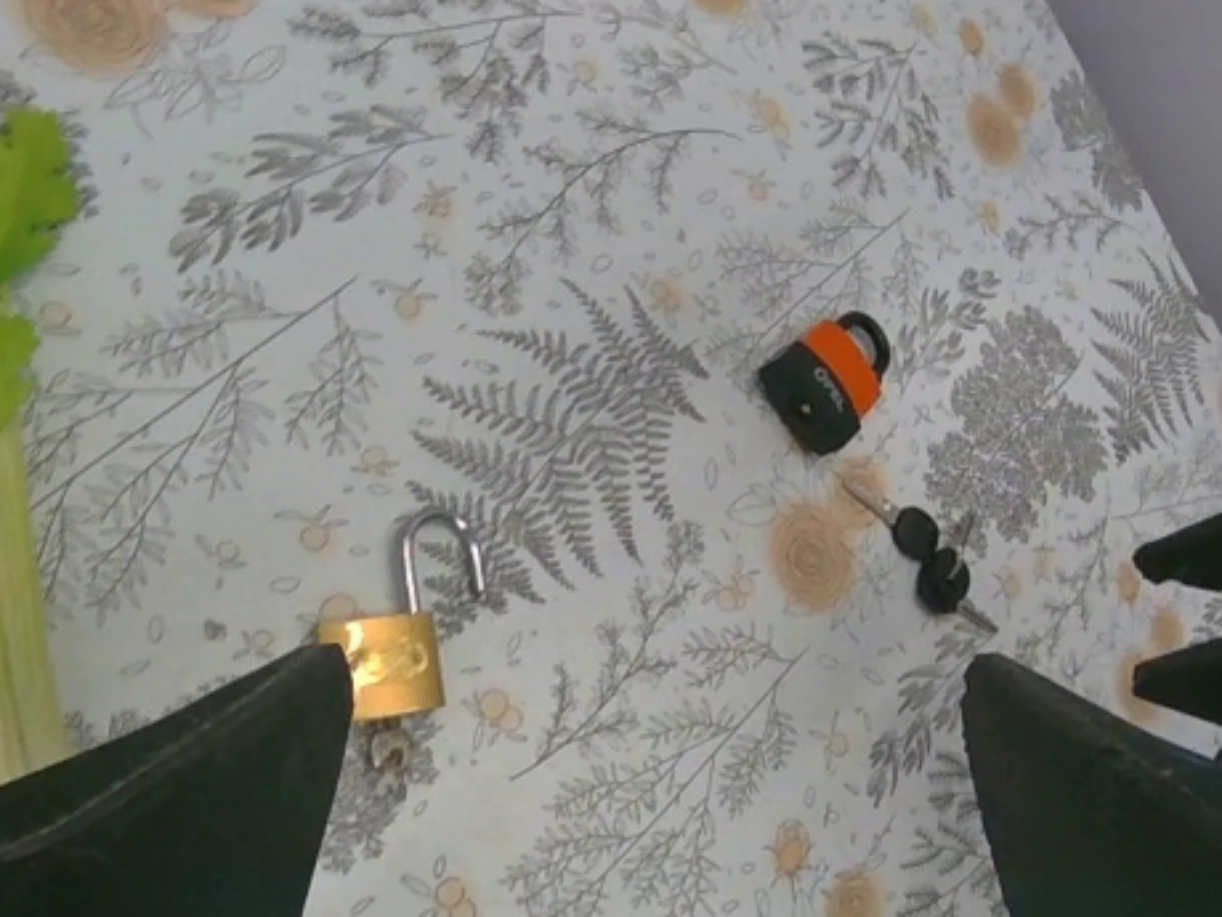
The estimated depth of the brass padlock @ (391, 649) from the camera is 12.7 inches.
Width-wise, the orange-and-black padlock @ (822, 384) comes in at 1.6 inches.
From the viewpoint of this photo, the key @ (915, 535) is 18.1 inches away.
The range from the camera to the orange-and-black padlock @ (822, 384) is 16.5 inches.
